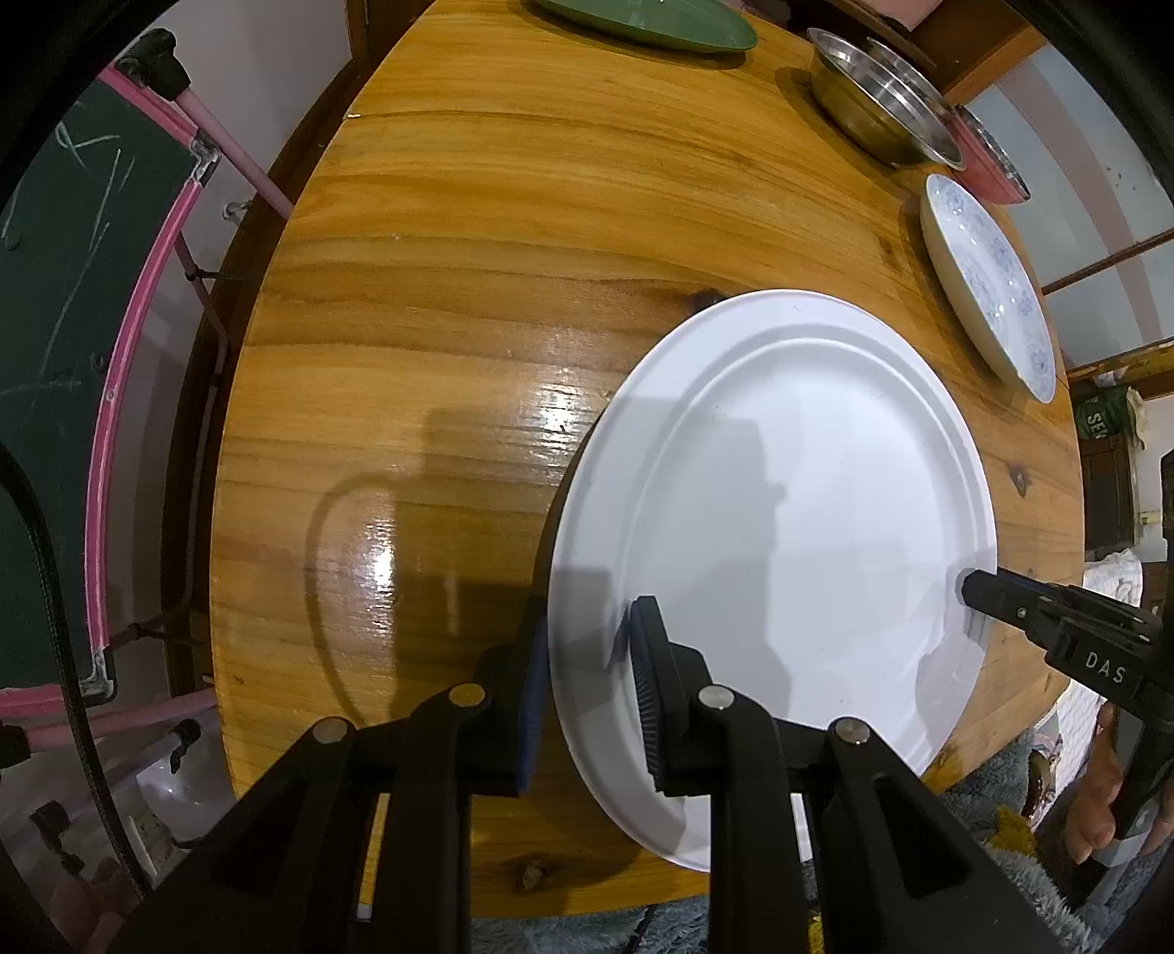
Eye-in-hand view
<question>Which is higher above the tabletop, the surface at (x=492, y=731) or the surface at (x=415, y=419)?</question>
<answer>The surface at (x=492, y=731) is higher.</answer>
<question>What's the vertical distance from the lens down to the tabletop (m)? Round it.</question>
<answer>The camera is at 0.13 metres.</answer>
